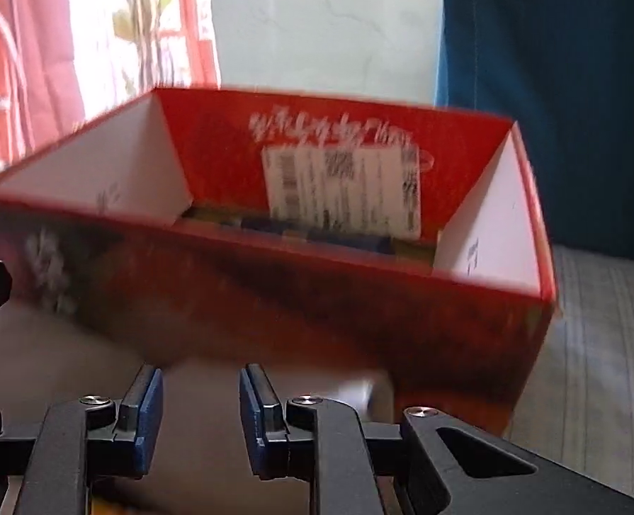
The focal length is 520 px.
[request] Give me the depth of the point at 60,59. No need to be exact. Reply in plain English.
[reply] The point at 60,59 has a depth from the camera of 68 cm.
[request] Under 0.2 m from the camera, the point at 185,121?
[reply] no
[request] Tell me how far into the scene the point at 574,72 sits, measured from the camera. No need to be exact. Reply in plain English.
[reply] The camera is separated from the point at 574,72 by 41 cm.
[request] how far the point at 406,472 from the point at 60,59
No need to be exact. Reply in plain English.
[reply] Between the point at 406,472 and the point at 60,59, the distance is 78 cm.
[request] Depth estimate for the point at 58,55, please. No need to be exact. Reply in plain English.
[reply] The range from the camera to the point at 58,55 is 67 cm.
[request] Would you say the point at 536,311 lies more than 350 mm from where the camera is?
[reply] no
